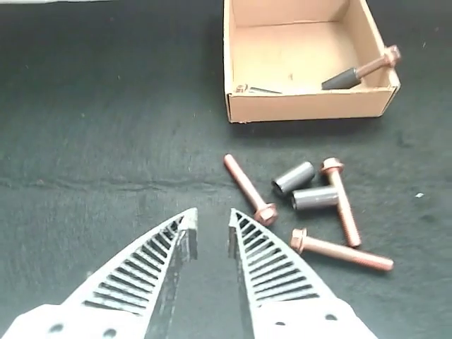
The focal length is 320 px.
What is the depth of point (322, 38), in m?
0.35
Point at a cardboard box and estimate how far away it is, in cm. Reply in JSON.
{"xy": [311, 105], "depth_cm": 28.4}
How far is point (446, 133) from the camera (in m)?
0.29
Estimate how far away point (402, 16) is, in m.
0.36
